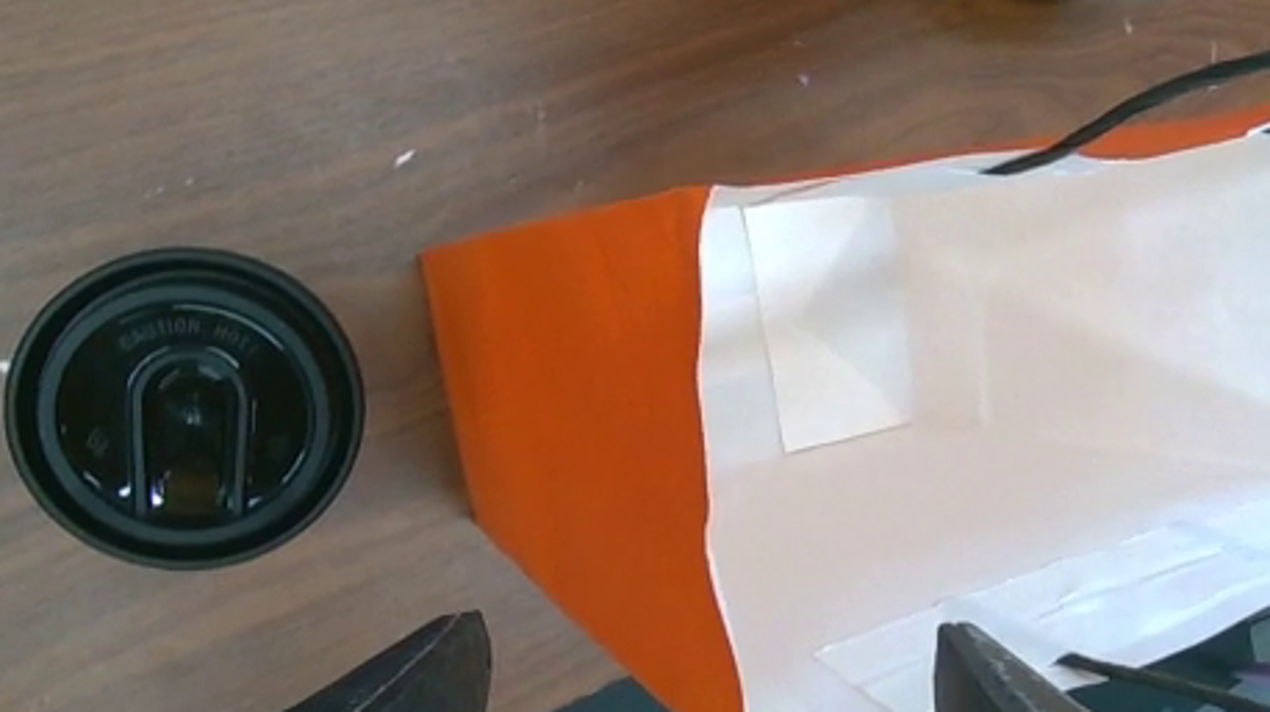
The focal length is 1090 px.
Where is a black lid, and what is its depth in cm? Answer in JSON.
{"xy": [184, 408], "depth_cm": 28.7}
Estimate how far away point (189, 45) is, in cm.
36.9
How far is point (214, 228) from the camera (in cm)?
37.8
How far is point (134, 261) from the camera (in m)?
0.29
